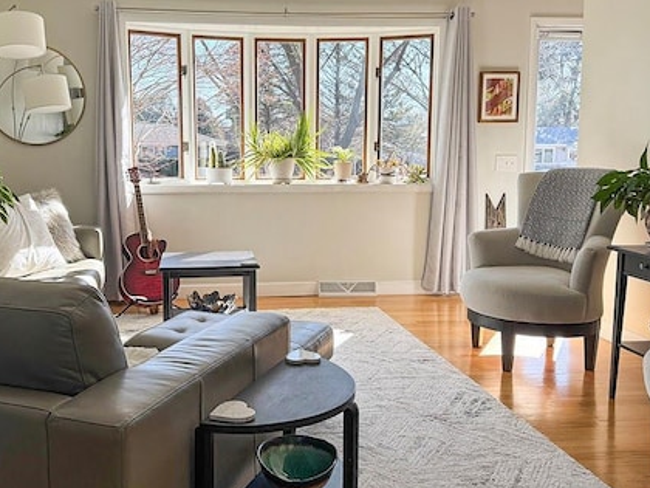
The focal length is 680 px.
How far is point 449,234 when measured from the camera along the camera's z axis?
534cm

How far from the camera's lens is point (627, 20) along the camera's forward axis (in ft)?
13.3

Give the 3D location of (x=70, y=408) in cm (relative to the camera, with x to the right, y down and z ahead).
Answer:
(-52, 33, 135)

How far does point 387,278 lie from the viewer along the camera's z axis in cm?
550

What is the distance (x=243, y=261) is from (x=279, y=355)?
1.75 meters

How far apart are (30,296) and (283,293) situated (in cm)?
394

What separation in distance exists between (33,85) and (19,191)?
1028mm

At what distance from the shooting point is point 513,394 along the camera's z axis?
130 inches

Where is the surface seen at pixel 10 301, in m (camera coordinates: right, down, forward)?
(-0.68, 0.13, 1.43)

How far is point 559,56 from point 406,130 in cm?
133

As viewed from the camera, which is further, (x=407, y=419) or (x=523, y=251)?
(x=523, y=251)

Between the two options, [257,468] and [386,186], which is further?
[386,186]

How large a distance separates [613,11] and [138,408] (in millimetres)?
3919

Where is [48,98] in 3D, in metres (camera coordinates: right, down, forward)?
(-1.75, -0.92, 4.15)

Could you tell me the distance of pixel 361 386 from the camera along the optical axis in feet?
10.9

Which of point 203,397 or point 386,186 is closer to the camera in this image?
point 203,397

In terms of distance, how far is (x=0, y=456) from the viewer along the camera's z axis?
137cm

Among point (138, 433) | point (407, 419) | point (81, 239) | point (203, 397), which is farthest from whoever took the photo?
point (81, 239)

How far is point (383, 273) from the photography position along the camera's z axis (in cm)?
549

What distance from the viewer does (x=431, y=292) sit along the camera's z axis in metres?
5.46

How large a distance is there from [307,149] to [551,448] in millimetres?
3211

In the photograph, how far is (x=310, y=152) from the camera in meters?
5.34

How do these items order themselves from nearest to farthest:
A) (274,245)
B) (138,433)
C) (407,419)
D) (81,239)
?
(138,433), (407,419), (81,239), (274,245)
